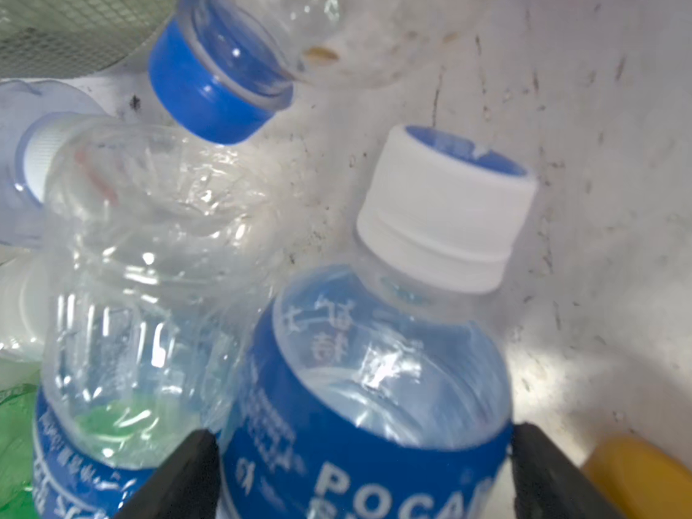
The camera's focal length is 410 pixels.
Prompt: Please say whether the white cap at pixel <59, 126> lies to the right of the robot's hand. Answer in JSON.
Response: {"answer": false}

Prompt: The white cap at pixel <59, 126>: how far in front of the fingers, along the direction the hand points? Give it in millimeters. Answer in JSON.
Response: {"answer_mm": 71}

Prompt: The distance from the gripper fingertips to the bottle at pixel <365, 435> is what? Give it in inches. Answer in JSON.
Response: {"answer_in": 1.0}

